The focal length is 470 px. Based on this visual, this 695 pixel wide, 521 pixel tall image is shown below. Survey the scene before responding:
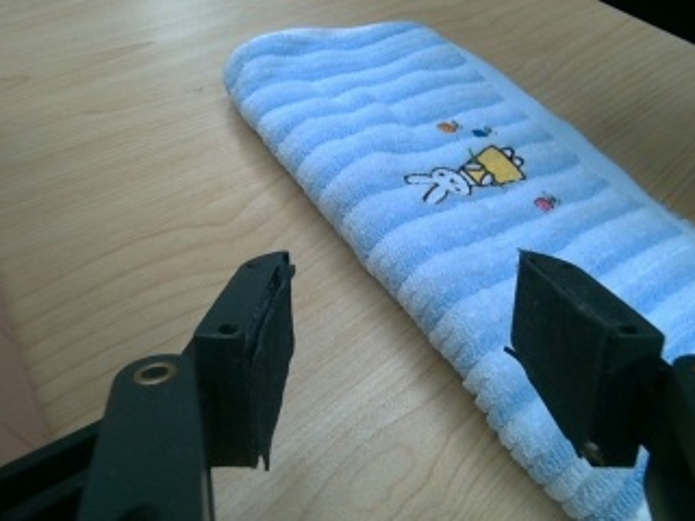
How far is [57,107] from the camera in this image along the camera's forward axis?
248mm

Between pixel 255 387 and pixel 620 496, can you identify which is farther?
pixel 620 496

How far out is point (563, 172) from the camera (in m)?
0.21

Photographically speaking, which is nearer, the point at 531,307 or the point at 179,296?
the point at 531,307

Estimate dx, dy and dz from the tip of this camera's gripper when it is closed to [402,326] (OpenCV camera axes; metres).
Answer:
(0.010, 0.018, 0.065)

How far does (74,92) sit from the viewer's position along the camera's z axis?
0.26m

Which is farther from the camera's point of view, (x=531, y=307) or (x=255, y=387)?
(x=531, y=307)

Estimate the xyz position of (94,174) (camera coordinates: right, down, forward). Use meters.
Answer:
(-0.117, -0.040, 0.219)

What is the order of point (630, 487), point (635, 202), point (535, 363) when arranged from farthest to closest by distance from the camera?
point (635, 202) → point (630, 487) → point (535, 363)

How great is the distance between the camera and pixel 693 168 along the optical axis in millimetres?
245

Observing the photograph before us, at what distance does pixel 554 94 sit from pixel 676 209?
99 mm

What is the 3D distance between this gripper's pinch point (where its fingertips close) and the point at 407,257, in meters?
0.06

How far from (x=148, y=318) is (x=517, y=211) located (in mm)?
152

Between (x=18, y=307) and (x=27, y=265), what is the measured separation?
0.064ft

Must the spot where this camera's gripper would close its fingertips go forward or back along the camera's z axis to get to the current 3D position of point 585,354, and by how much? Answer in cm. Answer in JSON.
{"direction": "back", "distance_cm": 3.8}

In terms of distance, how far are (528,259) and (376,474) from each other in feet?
0.29

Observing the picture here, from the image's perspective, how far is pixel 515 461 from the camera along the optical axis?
14.7 centimetres

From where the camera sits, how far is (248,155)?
0.23 metres

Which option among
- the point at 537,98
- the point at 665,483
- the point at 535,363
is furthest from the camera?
the point at 537,98

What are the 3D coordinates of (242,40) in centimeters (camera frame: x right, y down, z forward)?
(-6.7, -14.0, 29.9)

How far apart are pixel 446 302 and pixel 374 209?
0.153 feet

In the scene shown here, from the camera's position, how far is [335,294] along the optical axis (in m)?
0.19

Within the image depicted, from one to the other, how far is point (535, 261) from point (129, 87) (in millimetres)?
250

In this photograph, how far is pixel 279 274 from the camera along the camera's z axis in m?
0.09

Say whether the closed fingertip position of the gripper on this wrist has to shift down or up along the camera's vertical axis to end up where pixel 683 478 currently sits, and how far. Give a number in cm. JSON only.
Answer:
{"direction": "down", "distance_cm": 2.2}

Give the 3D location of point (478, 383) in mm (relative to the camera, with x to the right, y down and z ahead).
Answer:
(43, 40, 153)

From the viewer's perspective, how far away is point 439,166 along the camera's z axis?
0.21 m
